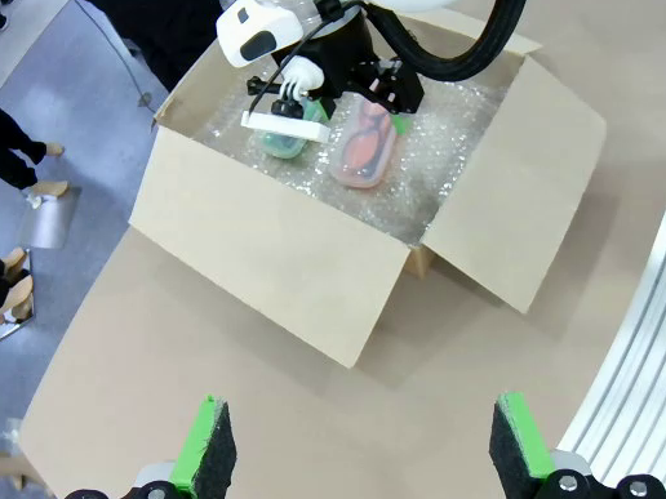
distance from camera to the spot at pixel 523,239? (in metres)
0.412 m
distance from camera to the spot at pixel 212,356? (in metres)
0.526 m
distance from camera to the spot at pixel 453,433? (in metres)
0.438 m
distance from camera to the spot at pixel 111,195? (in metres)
1.862 m
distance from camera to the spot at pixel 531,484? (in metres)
0.094 m
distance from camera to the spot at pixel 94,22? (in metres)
2.302 m
